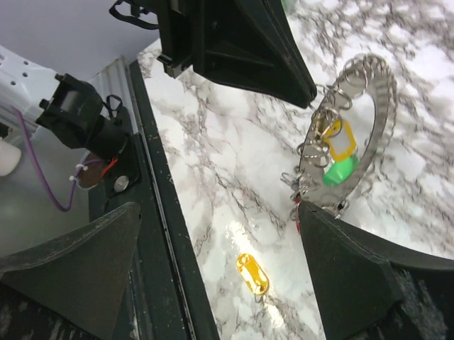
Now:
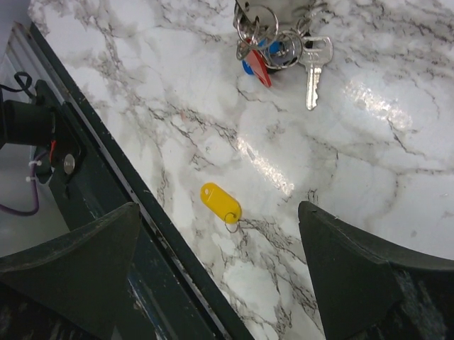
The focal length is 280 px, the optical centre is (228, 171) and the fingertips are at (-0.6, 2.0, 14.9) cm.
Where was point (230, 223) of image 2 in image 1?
[254, 293]
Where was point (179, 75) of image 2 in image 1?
[253, 162]
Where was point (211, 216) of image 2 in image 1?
[240, 281]
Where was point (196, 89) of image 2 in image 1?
[263, 178]
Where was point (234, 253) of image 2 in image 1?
[249, 321]
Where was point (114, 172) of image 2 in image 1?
[158, 208]
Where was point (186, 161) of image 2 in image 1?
[234, 228]
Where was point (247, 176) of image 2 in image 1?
[283, 262]
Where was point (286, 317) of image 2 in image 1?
out of view
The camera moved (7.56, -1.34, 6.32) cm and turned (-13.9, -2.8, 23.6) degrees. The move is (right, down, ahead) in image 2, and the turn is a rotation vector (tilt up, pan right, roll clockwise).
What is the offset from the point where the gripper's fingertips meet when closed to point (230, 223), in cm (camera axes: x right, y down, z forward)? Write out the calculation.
In image 1: (254, 293)
Lens distortion: small
Without the rotation = (254, 293) rotated by (13.9, 2.8, -23.6) degrees = (296, 199)
Disparity in x = 296 − 230 = 66 px
Pixels from centre = 296 − 228 = 68 px
Depth = (focal length × move right − pixels from centre × move ahead) / disparity = (280 × 7.56 − 68 × 6.32) / 66 = (2116.8 − 429.76) / 66 = 1687.04 / 66 = 25.6 cm
Right of the camera = (x − centre x) × depth / focal length = (230 − 228) × 25.6 / 280 = 0.2 cm
Down from the camera = (y − centre y) × depth / focal length = (223 − 171) × 25.6 / 280 = 4.8 cm
Offset = (right, down, depth) − fingertips = (0.2, 4.8, 25.6) − (-0.6, 2.0, 14.9) = (0.8, 2.8, 10.7) cm
Between the fingers? no
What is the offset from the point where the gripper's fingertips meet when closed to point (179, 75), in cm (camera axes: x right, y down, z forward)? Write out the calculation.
In image 1: (253, 162)
Lens distortion: small
Without the rotation = (253, 162) rotated by (13.9, 2.8, -23.6) degrees = (248, 81)
Disparity in x = 248 − 179 = 69 px
Pixels from centre = 248 − 228 = 20 px
Depth = (focal length × move right − pixels from centre × move ahead) / disparity = (280 × 7.56 − 20 × 6.32) / 69 = (2116.8 − 126.4) / 69 = 1990.4 / 69 = 28.8 cm
Right of the camera = (x − centre x) × depth / focal length = (179 − 228) × 28.8 / 280 = -5.0 cm
Down from the camera = (y − centre y) × depth / focal length = (75 − 171) × 28.8 / 280 = -9.9 cm
Offset = (right, down, depth) − fingertips = (-5.0, -9.9, 28.8) − (-0.6, 2.0, 14.9) = (-4.4, -11.9, 13.9) cm
Between the fingers? no
